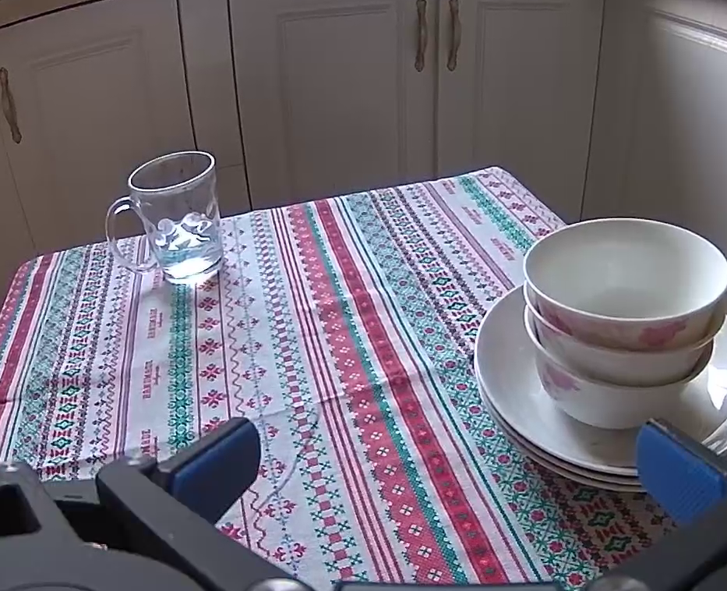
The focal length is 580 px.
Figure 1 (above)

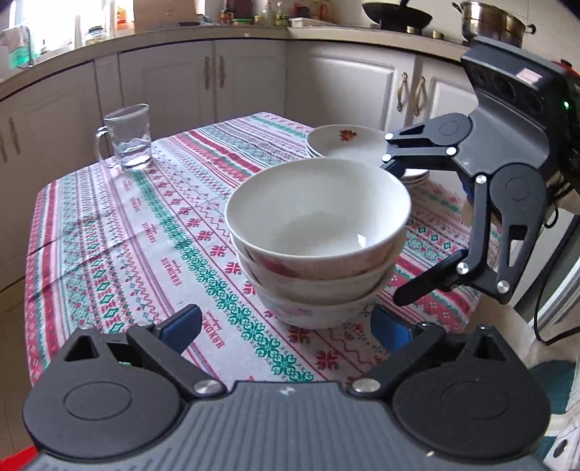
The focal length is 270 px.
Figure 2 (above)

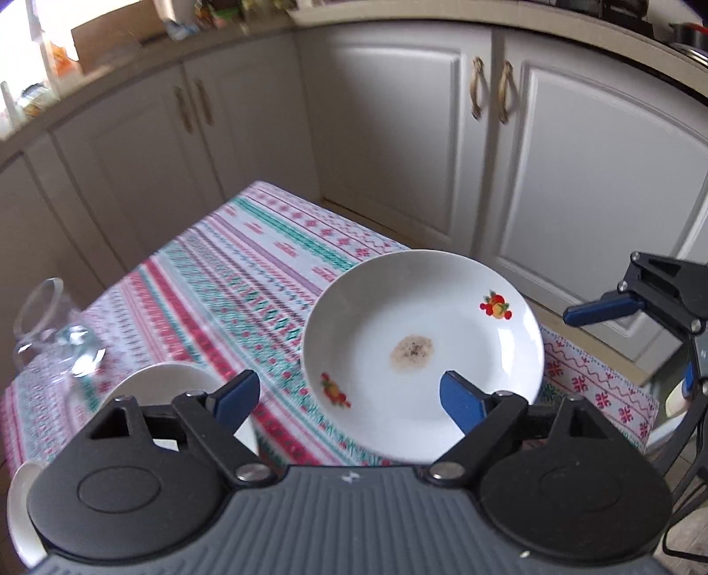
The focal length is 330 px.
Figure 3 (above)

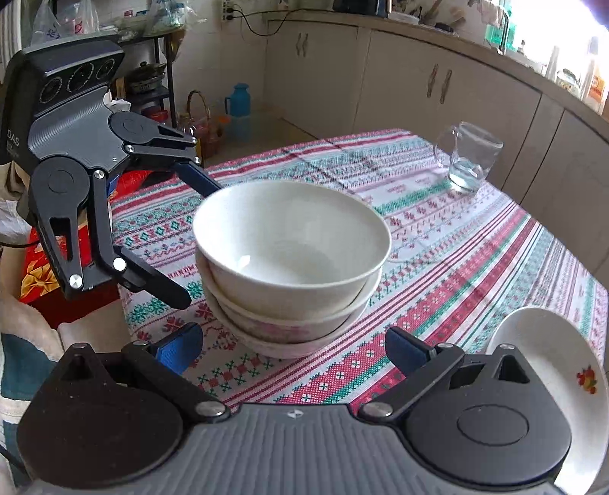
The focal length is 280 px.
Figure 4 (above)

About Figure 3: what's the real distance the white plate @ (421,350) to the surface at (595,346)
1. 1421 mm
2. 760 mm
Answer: 2
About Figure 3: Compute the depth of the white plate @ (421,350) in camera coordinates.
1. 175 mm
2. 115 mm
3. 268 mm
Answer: 3
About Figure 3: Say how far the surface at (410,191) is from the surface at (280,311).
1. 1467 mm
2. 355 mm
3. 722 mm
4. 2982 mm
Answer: 3
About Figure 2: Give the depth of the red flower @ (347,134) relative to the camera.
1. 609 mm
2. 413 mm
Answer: 2
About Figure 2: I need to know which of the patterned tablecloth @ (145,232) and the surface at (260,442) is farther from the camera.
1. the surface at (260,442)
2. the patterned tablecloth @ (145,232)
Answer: 2
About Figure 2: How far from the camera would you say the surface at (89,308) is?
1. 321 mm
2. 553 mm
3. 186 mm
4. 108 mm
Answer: 3
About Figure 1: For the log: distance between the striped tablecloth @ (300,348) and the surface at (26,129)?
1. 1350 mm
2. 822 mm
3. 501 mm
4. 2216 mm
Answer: 2
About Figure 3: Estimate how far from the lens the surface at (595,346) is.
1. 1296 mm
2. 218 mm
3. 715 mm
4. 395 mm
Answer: 3
